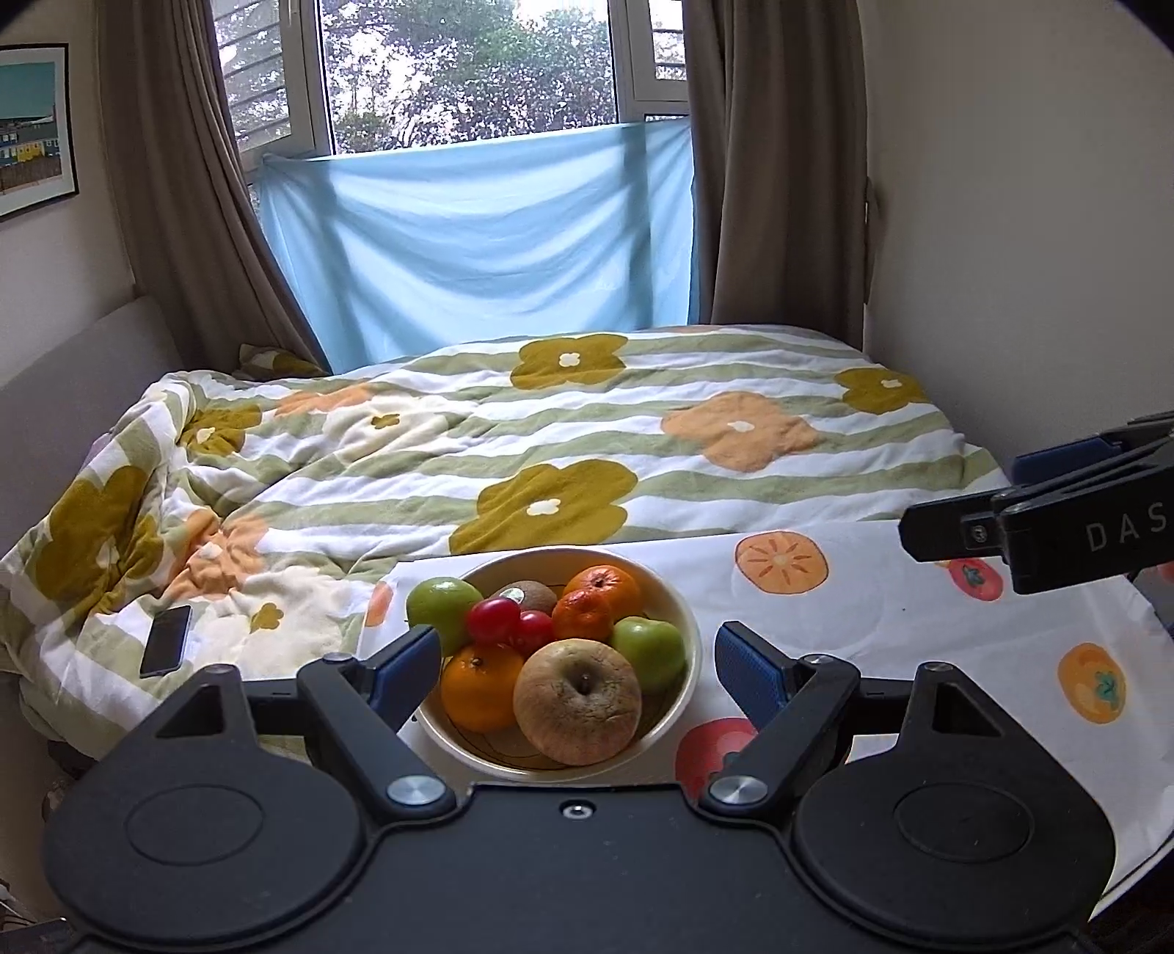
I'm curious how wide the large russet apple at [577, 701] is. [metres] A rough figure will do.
Approximately 0.07 m.
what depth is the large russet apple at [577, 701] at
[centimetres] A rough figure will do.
Roughly 27 cm.
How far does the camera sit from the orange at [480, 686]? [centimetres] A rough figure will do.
Maybe 31 cm.
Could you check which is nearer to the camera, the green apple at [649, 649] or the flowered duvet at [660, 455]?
The nearer one is the green apple.
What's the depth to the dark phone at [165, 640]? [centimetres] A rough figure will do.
64 cm from the camera.
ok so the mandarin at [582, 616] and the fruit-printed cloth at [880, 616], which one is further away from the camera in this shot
The fruit-printed cloth is deeper.
